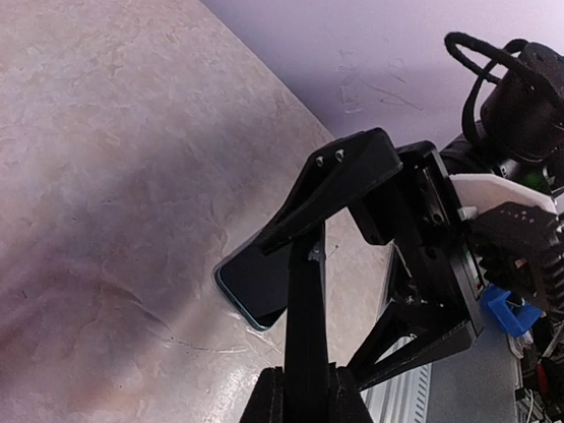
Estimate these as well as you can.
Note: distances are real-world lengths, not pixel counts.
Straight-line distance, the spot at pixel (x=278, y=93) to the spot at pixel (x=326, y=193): 0.471m.
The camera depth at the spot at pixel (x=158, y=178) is 0.325m.
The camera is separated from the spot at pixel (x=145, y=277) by 0.267m.
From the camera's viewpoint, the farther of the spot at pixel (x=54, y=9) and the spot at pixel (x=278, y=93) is the spot at pixel (x=278, y=93).
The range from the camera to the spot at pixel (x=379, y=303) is 0.463m.
